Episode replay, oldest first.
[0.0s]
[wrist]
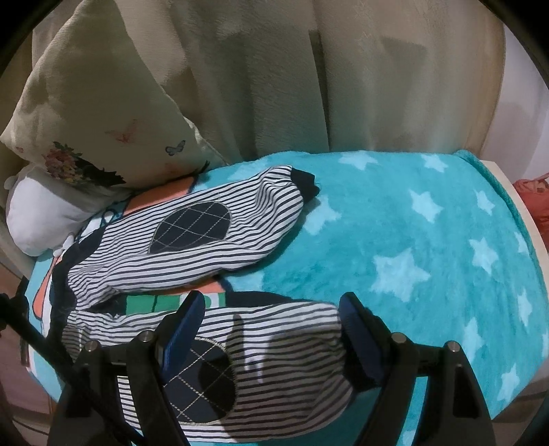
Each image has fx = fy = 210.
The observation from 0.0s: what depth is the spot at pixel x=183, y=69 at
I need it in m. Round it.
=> About 0.18 meters.
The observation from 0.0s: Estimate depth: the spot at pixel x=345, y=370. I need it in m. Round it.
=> About 0.12 meters.
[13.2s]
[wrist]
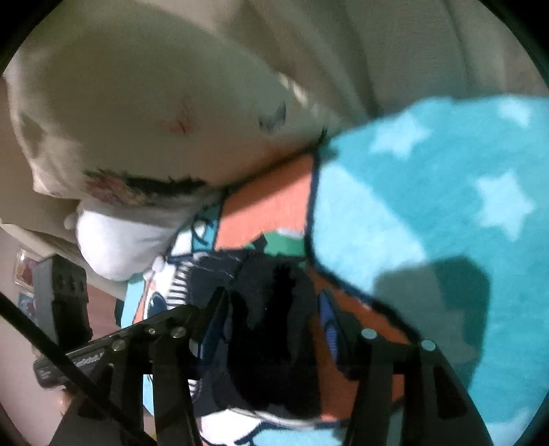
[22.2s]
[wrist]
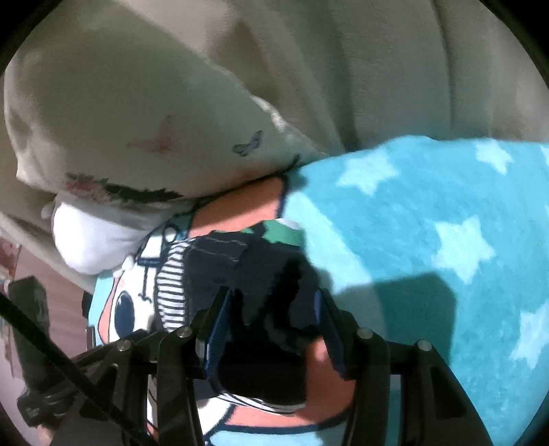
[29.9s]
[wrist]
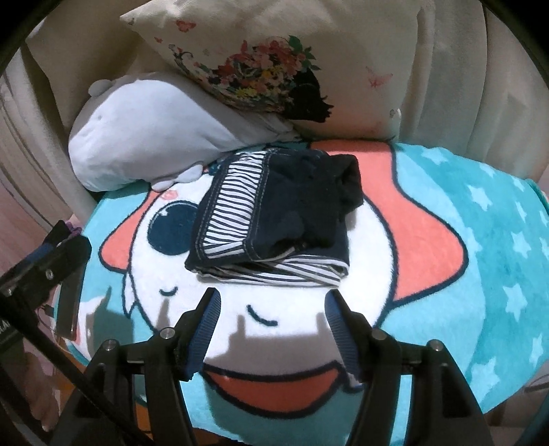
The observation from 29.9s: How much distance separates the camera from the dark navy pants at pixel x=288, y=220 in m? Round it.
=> About 0.17 meters.
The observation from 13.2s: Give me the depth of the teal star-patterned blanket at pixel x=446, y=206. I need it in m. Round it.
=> About 0.11 meters.
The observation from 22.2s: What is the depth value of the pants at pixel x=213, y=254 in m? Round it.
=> About 0.14 meters.
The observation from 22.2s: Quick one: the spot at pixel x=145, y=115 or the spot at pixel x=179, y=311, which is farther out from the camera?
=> The spot at pixel x=179, y=311.
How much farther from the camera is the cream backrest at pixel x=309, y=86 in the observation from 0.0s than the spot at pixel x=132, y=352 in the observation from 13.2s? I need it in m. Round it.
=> 0.16 meters.
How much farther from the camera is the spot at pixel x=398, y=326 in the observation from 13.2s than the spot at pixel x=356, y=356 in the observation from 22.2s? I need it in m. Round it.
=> 0.04 meters.
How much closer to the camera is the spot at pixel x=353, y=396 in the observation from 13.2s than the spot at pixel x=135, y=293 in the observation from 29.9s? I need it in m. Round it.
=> 0.11 meters.
